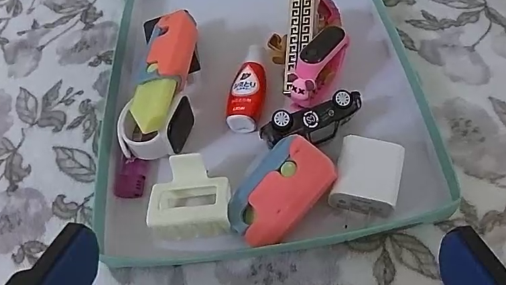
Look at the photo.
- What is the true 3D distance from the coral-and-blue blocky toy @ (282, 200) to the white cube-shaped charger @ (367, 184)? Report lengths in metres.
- 0.052 metres
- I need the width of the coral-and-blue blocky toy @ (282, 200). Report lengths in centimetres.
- 4.3 centimetres
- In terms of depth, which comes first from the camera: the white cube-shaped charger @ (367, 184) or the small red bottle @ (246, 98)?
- the white cube-shaped charger
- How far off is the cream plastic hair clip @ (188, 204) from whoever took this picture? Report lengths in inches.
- 9.8 inches
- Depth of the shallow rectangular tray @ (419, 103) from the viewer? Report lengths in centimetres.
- 27.6 centimetres
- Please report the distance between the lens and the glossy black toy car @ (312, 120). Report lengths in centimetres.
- 26.7 centimetres
